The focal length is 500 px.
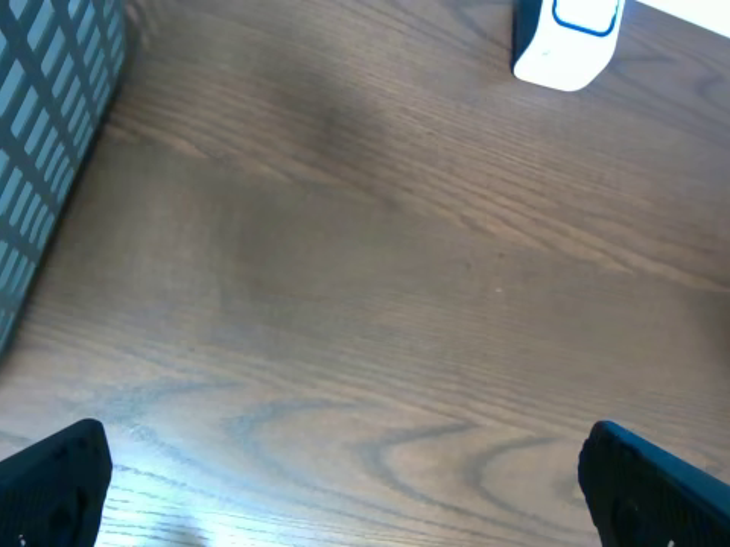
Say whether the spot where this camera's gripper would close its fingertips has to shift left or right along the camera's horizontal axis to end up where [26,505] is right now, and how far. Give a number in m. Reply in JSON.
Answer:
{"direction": "left", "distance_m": 0.044}

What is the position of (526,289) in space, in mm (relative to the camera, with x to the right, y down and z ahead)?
(159, 16, 493)

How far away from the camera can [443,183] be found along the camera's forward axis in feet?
1.604

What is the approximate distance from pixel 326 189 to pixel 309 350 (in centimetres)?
14.7

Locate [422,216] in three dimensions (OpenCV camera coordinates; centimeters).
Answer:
(5.4, -5.4, 47.5)

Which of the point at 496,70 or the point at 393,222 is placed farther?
the point at 496,70

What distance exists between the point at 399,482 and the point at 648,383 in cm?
28.4

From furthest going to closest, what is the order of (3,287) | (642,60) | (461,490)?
(642,60) → (461,490) → (3,287)

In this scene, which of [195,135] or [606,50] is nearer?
[195,135]

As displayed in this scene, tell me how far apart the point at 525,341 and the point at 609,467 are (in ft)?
1.345

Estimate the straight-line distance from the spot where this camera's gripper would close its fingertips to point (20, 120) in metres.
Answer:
0.243

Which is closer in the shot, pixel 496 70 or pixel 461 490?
pixel 461 490

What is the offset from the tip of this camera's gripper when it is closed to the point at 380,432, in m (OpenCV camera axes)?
(0.018, 0.103, 0.331)

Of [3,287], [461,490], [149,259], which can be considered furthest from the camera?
[461,490]

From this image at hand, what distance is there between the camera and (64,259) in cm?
37.9

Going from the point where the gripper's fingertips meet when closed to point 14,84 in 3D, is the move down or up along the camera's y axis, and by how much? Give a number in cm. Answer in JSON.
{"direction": "up", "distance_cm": 12.1}

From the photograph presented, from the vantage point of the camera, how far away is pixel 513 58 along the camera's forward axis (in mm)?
541

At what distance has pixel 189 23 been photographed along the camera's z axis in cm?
44.5

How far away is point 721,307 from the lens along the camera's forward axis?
560 mm

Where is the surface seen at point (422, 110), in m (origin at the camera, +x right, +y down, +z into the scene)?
(0.056, -0.164, 0.498)

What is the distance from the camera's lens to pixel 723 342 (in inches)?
21.71

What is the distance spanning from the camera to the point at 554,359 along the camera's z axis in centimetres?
48.8

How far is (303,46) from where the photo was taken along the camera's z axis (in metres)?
0.474

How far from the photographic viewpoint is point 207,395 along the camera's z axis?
391 millimetres

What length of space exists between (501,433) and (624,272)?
22.2 centimetres

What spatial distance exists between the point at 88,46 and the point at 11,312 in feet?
0.593

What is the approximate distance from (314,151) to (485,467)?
12.88 inches
